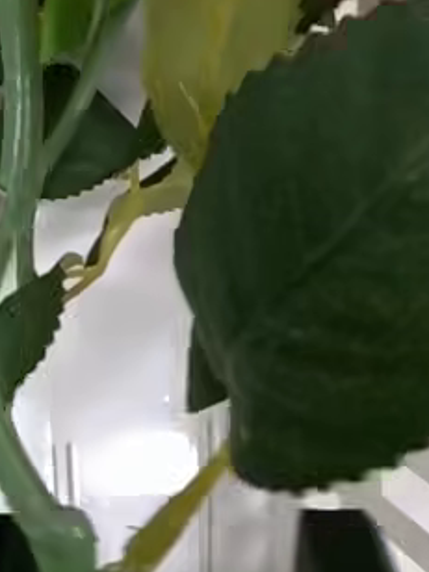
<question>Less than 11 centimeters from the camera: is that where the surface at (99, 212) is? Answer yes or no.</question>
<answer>no</answer>
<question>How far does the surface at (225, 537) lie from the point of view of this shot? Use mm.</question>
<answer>263 millimeters</answer>
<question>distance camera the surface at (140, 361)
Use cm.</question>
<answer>23.0 centimeters</answer>
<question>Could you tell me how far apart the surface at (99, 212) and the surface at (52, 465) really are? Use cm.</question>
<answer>8.0 centimeters</answer>
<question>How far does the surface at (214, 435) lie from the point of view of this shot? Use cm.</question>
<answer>25.3 centimeters</answer>
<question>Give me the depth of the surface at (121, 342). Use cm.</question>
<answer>22.4 centimeters</answer>
